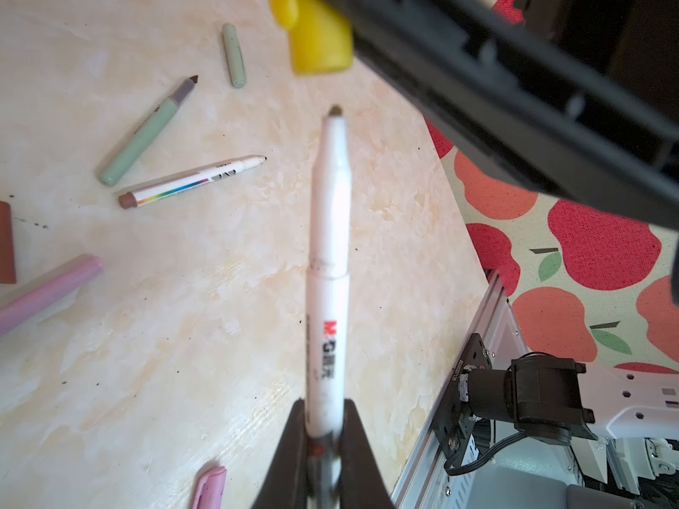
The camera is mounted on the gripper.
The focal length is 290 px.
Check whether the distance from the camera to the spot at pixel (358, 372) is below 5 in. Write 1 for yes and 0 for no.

0

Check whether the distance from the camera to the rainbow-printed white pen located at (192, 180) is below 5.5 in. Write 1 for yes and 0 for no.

0

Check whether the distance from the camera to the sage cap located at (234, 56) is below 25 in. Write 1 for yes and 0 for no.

1

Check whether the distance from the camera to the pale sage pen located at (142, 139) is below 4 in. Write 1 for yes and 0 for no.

0

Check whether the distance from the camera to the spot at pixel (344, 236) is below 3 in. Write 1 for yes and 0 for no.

1

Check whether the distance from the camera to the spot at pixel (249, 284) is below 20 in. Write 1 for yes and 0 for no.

1

